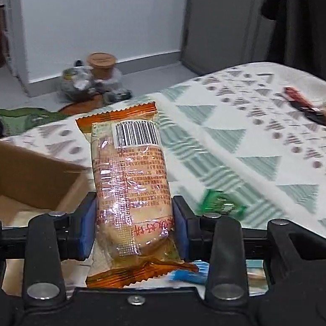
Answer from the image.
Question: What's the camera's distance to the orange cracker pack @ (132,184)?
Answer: 0.137 meters

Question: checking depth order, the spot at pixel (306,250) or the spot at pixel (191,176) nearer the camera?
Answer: The spot at pixel (306,250)

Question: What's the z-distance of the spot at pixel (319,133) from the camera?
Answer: 0.564 meters

